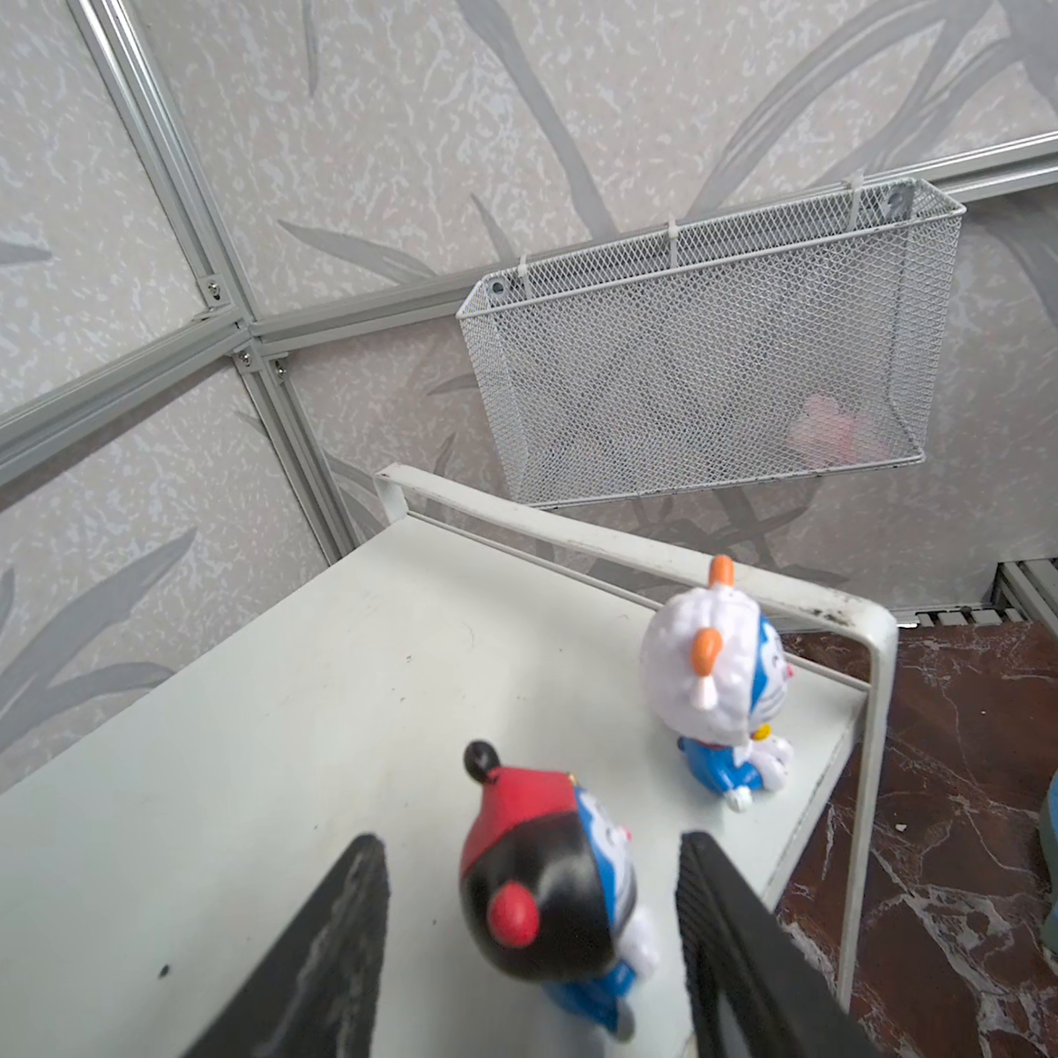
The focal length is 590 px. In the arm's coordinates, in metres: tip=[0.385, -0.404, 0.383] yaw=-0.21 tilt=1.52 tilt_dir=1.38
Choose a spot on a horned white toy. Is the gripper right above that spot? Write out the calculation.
Horned white toy: at (707, 677)
Where the gripper would land: (528, 870)
Offset right in the picture ≈ 0.036 m
Offset up in the picture ≈ 0.025 m
Picture right, in the arm's axes = (cos(yaw), sin(yaw)) = (cos(-0.21), sin(-0.21)) = (0.978, -0.208)
Picture up, in the arm's axes = (-sin(yaw), cos(yaw)) = (0.208, 0.978)
Move = offset right * picture right + offset up * picture up = 0.036 * (0.978, -0.208) + 0.025 * (0.208, 0.978) = (0.040, 0.017) m
Target = tip + move = (0.385, -0.404) + (0.040, 0.017) = (0.425, -0.387) m
Length of the move = sqrt(0.040^2 + 0.017^2) = 0.043 m
Lined up (within 0.02 m)? 0.043 >= 0.02, so no
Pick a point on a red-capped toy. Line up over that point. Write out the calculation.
Red-capped toy: at (540, 907)
Where the gripper would land: (528, 870)
Offset right in the picture ≈ 0.003 m
Offset up in the picture ≈ -0.011 m
Picture right, in the arm's axes = (cos(yaw), sin(yaw)) = (cos(-0.21), sin(-0.21)) = (0.978, -0.208)
Picture up, in the arm's axes = (-sin(yaw), cos(yaw)) = (0.208, 0.978)
Move = offset right * picture right + offset up * picture up = 0.003 * (0.978, -0.208) + (-0.011) * (0.208, 0.978) = (0.001, -0.011) m
Target = tip + move = (0.385, -0.404) + (0.001, -0.011) = (0.386, -0.415) m
Length of the move = sqrt(0.001^2 + (-0.011)^2) = 0.011 m
Lined up before moving (within 0.02 m)? 0.011 < 0.02, so yes
